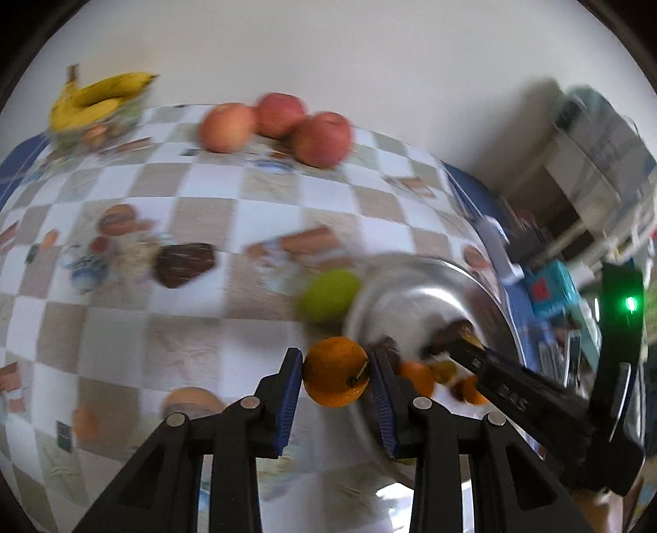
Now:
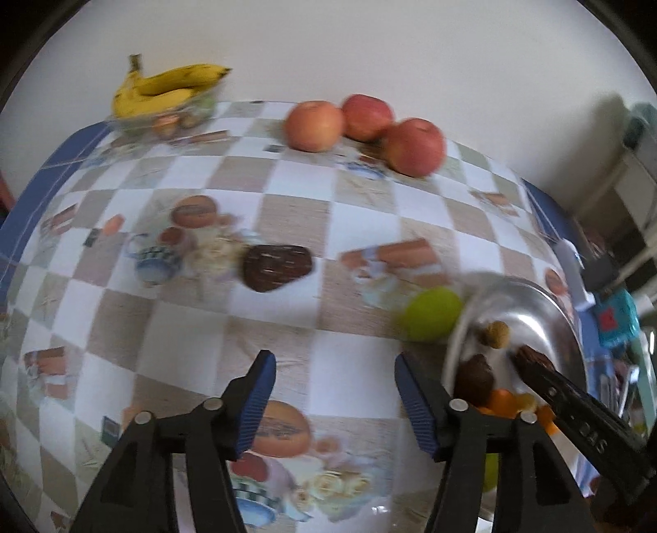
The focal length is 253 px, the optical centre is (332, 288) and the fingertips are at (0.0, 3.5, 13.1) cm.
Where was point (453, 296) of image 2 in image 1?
[350, 277]
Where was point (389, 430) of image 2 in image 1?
[300, 408]
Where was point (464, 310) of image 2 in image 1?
[363, 289]
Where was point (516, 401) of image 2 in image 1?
[433, 374]
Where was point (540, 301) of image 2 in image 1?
[452, 275]
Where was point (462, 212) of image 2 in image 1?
[372, 198]
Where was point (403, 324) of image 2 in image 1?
[303, 307]
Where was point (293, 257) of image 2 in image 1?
[198, 254]
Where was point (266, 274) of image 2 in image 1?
[175, 271]
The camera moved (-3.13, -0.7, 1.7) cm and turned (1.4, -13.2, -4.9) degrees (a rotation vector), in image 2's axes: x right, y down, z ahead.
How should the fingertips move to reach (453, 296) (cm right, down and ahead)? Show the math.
Same point in image 1: (350, 277)
Lens distortion: too large to triangulate
Depth ≈ 17.4 cm
Right of the camera ≈ 9.0 cm
Down from the camera ≈ 0.6 cm
Offset = (right, down, depth) − fingertips = (9.0, 0.6, 17.4) − (0.0, 3.5, 13.1) = (9.0, -2.9, 4.3) cm
Would the fingertips close on that exact spot? no
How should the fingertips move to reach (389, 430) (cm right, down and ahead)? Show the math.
Same point in image 1: (300, 408)
Lens distortion: too large to triangulate
Depth ≈ 15.6 cm
Right of the camera ≈ 4.0 cm
Down from the camera ≈ 10.1 cm
Offset = (right, down, depth) − fingertips = (4.0, 10.1, 15.6) − (0.0, 3.5, 13.1) = (4.0, 6.6, 2.5) cm
Would the fingertips close on that exact spot? no
